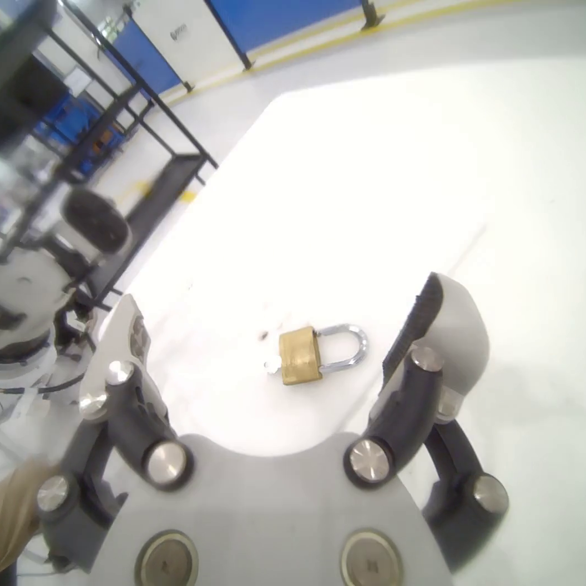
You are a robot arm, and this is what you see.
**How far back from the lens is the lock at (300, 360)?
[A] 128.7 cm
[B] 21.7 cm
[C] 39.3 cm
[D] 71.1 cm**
B

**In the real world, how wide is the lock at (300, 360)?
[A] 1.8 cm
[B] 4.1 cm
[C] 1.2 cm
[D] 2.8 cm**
B

